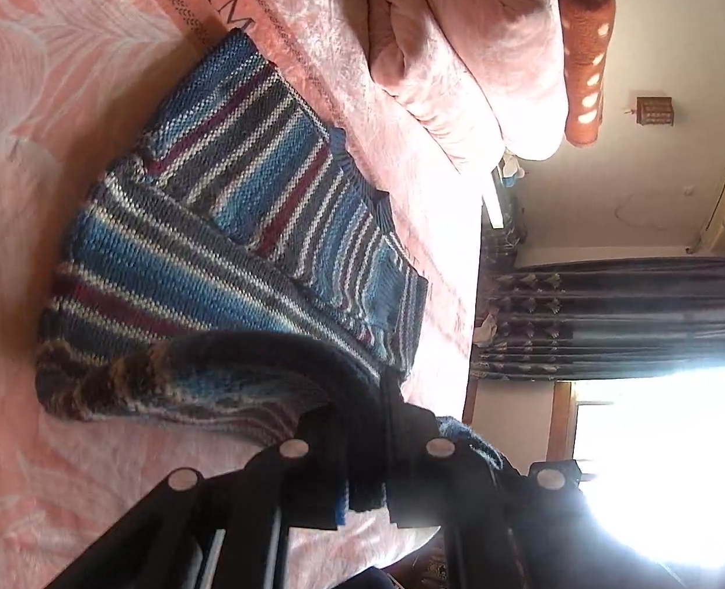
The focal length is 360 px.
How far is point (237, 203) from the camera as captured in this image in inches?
10.67

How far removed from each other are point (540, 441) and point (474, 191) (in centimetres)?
208.1

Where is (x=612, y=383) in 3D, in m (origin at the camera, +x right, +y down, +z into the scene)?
(1.948, 0.700, 2.255)

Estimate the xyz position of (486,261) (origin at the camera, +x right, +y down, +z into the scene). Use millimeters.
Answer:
(1003, -265, 2786)

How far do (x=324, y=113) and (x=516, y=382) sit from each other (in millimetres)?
2639

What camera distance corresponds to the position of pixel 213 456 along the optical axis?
25.2cm

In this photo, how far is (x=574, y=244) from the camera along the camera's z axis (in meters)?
2.752

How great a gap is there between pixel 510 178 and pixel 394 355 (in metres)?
1.783

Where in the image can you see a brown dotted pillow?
(586,10)

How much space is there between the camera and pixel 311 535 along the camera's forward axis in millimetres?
356

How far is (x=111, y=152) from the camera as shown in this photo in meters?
0.185

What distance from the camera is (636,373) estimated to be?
207.4 centimetres

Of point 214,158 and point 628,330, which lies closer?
point 214,158

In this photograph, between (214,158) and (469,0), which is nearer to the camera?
(214,158)

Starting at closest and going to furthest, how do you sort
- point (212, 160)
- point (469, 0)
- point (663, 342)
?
point (212, 160) → point (469, 0) → point (663, 342)

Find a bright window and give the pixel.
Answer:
(668,465)

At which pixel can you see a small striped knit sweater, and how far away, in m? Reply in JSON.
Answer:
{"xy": [222, 236], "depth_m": 0.265}

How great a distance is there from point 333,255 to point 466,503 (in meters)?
0.339

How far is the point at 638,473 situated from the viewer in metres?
1.888

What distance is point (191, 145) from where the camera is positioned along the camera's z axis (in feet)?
0.747
